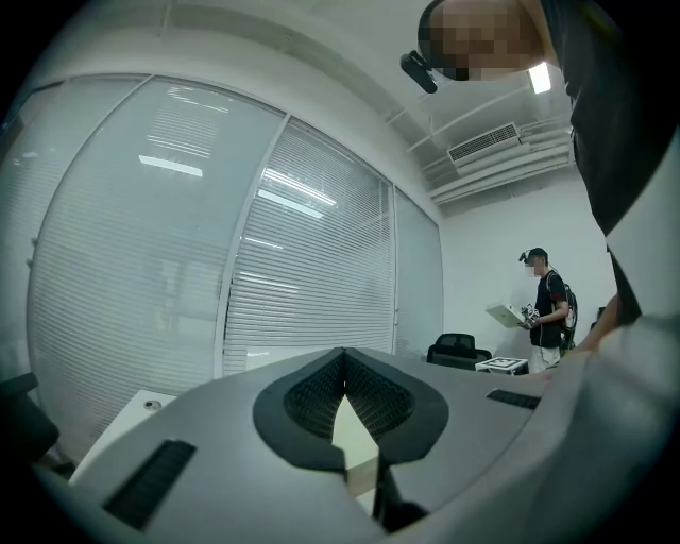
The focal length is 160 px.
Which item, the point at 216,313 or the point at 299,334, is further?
the point at 299,334

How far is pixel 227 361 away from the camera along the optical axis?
50.2 centimetres

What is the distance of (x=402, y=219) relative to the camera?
133.1 centimetres

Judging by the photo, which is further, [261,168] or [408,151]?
[408,151]

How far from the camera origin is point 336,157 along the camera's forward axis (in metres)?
0.970

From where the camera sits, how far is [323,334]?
0.767 metres

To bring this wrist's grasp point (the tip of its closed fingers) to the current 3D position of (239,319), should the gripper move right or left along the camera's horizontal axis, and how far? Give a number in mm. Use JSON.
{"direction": "left", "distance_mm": 409}

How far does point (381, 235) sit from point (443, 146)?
1.806 m

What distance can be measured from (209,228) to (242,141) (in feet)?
1.631

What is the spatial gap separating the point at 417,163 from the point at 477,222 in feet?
3.678

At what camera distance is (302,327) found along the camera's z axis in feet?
2.324

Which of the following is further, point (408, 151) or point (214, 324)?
point (408, 151)

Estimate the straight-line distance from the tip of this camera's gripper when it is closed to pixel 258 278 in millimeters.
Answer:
623

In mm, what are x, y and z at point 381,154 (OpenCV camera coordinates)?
(387, -1115, 1293)

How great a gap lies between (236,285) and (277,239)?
26.7cm

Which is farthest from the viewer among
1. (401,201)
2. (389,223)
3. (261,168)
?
(401,201)

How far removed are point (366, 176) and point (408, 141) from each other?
143.4 cm

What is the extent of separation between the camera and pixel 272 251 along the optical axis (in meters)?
0.672

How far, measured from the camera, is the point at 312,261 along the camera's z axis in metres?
0.784

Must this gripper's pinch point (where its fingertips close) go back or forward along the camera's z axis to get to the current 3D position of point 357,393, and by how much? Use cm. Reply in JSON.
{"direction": "back", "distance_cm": 2.2}

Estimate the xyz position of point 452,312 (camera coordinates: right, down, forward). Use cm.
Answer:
(129.8, 47.9, 162.7)

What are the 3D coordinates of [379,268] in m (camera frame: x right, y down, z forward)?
(0.264, -0.026, 1.073)

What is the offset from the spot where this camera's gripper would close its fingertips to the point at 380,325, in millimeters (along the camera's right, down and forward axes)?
(257, 304, 909)

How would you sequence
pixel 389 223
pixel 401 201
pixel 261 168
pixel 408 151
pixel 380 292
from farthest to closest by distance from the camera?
1. pixel 408 151
2. pixel 401 201
3. pixel 389 223
4. pixel 380 292
5. pixel 261 168

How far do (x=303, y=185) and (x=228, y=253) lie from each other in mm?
524

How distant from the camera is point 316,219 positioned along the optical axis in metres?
0.824

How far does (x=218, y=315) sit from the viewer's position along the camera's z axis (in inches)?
19.81
